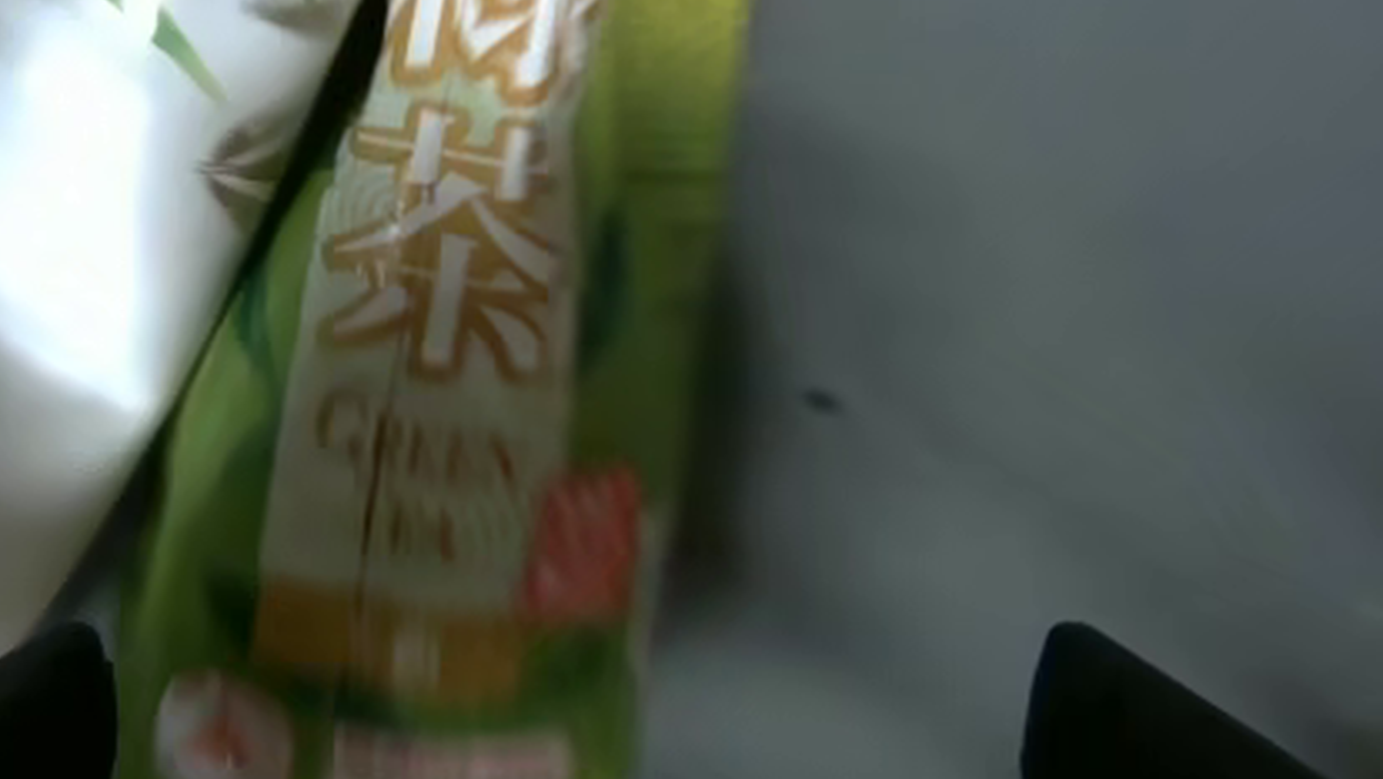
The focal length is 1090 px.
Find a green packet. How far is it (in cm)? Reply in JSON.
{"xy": [395, 580], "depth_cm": 9.1}
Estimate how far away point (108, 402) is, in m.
0.088
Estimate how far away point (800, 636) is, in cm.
15.0
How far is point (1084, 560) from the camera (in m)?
0.149
